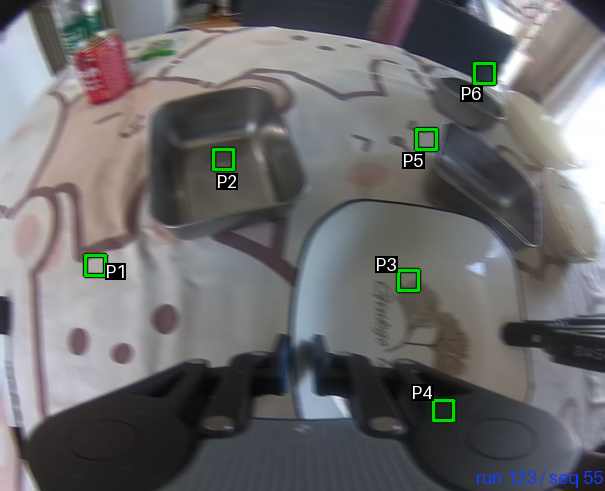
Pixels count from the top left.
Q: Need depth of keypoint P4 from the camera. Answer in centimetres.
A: 6.1 cm
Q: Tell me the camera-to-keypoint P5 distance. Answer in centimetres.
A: 28.8 cm
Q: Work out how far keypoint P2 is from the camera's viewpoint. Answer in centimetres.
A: 23.5 cm
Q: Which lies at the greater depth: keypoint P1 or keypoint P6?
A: keypoint P6
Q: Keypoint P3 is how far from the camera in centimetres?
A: 19.6 cm
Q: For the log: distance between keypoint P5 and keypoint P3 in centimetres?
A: 20.5 cm
